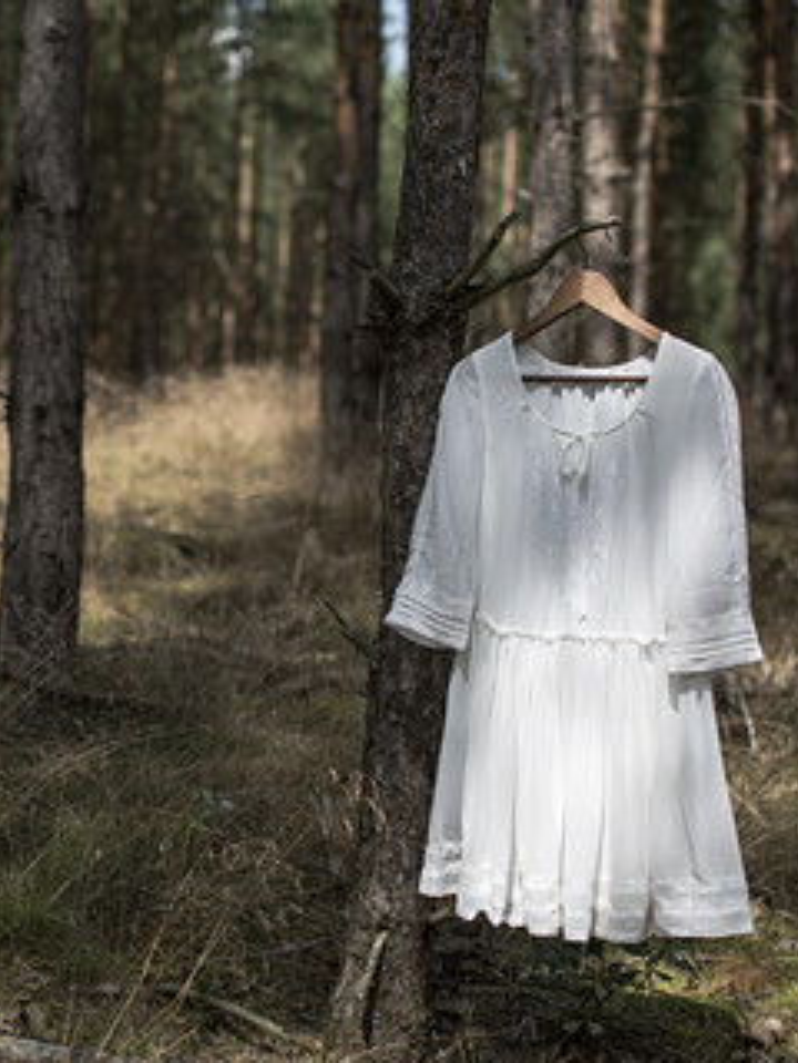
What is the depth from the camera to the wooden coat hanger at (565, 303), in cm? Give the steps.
Edges: (512, 333), (664, 333)
Actual size across the line of sight ≈ 29.3 cm
Size in pixels = 664 - 512 = 152 px
Focal length ≈ 1360 px
Distance from the camera = focal length * actual size / size in pixels = 1360 * 29.3 / 152 = 262.2 cm
